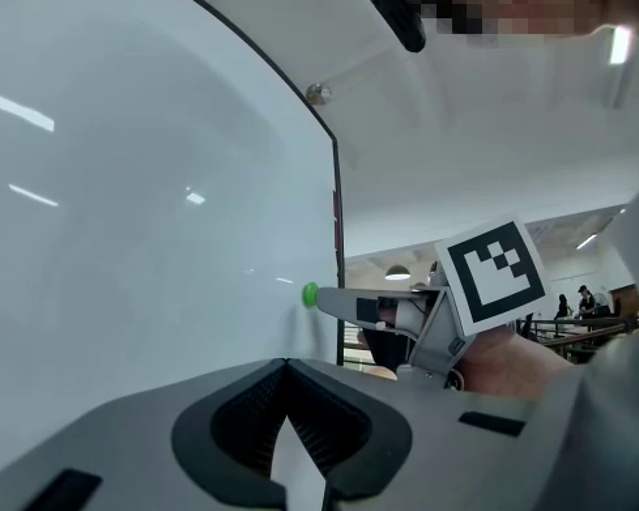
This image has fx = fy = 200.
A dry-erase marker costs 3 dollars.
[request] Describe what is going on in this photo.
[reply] A gripper is close to a large glossy white board with a dark edge, and a hand is next to another device with a green tip and a black and white marker. Behind them is a bright indoor space with a white ceiling, lights and a few people in the distance.
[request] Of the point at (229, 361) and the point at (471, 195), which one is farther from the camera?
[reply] point at (471, 195)
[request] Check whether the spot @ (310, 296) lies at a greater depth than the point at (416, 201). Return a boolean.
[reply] false
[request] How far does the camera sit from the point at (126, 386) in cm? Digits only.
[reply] 6.8
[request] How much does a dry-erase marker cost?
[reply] A dry-erase marker costs 3 dollars.
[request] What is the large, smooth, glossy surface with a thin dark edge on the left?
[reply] A whiteboard
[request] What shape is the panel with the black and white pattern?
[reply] Square
